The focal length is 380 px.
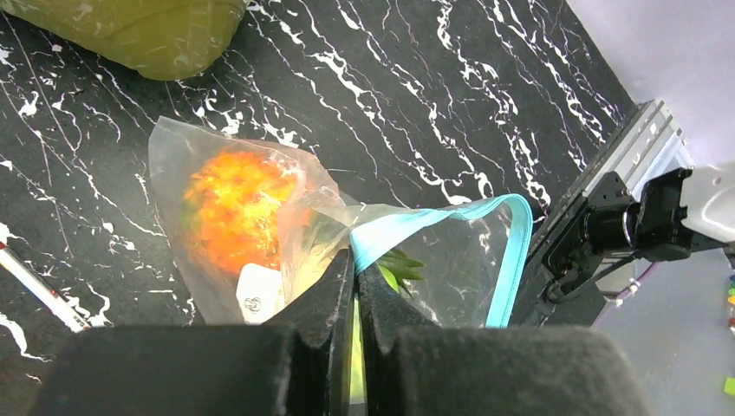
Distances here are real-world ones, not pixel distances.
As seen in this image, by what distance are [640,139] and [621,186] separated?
0.353ft

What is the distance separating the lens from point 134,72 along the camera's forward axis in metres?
0.323

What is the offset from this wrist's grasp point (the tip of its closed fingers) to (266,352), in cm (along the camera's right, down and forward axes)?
(-0.7, -0.6, -11.4)

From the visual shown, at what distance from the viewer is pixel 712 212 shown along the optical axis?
0.344 meters

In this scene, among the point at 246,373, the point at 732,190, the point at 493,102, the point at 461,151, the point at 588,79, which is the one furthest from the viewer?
the point at 588,79

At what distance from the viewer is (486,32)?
0.490 metres

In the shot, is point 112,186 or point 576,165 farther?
point 576,165

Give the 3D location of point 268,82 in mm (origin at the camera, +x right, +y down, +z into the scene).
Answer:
(-91, -127, 368)

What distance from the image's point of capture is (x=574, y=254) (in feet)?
1.571

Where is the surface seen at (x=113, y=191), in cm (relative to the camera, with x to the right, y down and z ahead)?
(-20.3, -1.6, 30.4)

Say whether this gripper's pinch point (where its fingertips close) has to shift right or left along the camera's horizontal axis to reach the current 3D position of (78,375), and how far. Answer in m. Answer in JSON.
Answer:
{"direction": "left", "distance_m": 0.022}

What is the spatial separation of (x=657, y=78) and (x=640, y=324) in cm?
38.2

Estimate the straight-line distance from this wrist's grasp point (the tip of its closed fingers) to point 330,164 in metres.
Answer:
0.242

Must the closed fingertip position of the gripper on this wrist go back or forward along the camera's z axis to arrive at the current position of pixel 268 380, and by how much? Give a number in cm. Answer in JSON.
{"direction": "back", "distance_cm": 11.5}

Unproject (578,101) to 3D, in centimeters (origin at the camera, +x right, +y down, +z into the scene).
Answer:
(31.7, -16.0, 54.1)

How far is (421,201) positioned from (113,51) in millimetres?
306

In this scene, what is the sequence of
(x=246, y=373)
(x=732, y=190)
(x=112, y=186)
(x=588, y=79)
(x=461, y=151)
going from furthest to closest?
(x=588, y=79), (x=461, y=151), (x=732, y=190), (x=112, y=186), (x=246, y=373)

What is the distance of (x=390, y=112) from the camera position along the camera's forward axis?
416mm

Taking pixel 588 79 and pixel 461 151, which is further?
pixel 588 79

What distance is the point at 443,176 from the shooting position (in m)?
0.431

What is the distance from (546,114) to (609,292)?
0.258 m

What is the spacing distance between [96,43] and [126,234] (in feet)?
0.474

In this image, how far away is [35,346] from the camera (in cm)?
27.2

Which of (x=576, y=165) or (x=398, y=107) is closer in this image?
(x=398, y=107)

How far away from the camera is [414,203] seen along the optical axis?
412 millimetres

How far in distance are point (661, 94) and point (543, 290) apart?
1.333ft

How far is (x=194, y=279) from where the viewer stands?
0.316 metres
